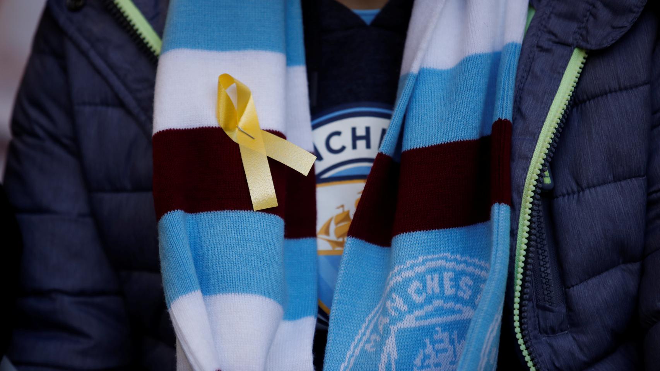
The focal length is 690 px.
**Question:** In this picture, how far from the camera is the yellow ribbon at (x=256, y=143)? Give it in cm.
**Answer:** Approx. 49.1 centimeters

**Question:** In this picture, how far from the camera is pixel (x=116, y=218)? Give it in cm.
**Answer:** Approx. 56.1 centimeters

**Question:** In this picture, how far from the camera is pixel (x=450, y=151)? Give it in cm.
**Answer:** Approx. 48.2 centimeters

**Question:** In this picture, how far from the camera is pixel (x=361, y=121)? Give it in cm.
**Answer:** Approx. 55.1 centimeters

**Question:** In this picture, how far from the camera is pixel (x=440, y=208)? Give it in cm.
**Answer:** Approx. 47.8 centimeters

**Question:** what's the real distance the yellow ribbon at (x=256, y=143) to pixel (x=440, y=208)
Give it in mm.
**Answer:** Approx. 137 millimeters

